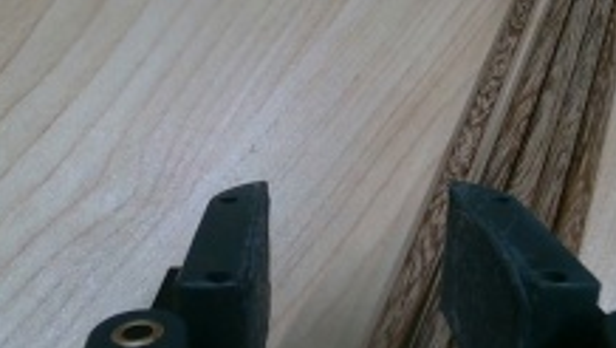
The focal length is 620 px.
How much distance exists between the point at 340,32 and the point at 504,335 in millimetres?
109

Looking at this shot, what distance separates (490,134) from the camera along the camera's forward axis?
150 mm

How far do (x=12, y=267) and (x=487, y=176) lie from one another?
10.4 centimetres

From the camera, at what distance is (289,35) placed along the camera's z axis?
16.4 cm

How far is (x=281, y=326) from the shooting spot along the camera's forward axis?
0.393ft

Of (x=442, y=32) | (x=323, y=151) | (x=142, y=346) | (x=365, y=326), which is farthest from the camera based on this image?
(x=442, y=32)

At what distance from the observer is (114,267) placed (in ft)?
0.406

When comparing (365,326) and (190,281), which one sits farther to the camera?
(365,326)

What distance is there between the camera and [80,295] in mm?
120

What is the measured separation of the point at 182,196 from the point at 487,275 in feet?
0.243

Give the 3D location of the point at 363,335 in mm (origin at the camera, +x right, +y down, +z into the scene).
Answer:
(11, 32, 120)

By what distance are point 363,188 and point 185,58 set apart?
5.7cm

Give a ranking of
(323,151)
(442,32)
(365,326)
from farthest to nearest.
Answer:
(442,32) > (323,151) > (365,326)

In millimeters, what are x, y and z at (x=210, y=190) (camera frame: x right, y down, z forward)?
(-22, 4, 135)

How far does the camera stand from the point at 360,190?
139mm

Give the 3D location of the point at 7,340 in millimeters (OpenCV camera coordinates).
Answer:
(-57, 32, 113)

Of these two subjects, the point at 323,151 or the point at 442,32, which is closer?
the point at 323,151

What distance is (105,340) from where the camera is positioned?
66 mm

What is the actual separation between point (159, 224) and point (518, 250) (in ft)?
0.256

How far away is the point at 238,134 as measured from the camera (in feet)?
0.476

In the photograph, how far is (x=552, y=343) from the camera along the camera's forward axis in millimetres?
71

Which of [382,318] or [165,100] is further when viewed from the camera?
[165,100]
